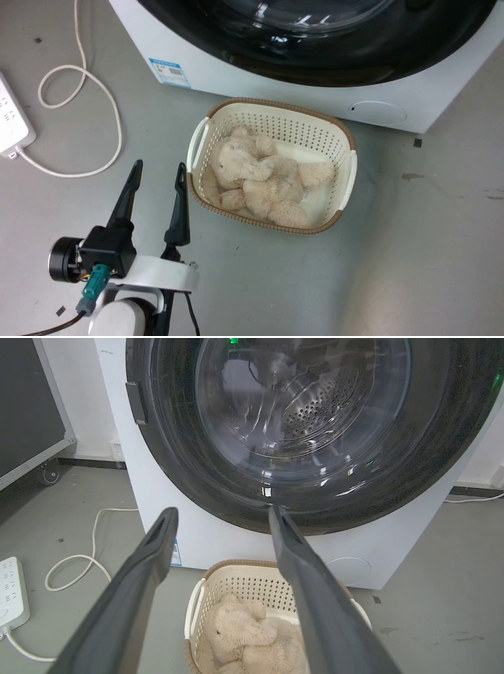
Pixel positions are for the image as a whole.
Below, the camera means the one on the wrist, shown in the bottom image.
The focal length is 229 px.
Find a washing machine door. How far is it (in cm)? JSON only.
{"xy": [175, 455], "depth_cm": 38.8}
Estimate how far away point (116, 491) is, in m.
0.999
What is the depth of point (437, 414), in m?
0.288
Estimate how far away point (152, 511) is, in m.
0.518
